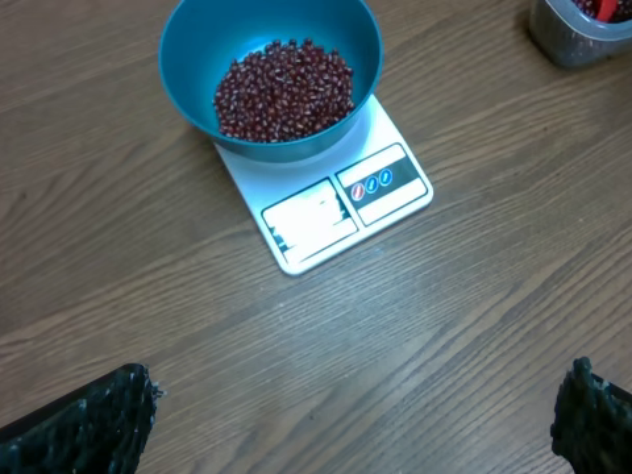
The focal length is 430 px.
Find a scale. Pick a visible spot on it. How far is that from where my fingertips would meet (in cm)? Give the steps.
Where the fingertips would meet: pixel (358, 389), depth ≈ 9.5 cm
Scale: pixel (324, 199), depth ≈ 37.4 cm
Forward = object depth − fingertip depth = 37.4 − 9.5 = 27.9 cm
Right of the fingertips ≈ -3.2 cm
Down from the fingertips ≈ -6.7 cm
Total distance = √(forward² + right² + down²) = √(27.9² + (-3.2)² + (-6.7)²) = 28.9 cm
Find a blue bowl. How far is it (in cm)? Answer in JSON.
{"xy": [219, 30], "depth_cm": 36.4}
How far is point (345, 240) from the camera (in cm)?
36.9
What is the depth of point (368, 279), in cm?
37.4
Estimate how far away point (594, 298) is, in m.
0.379
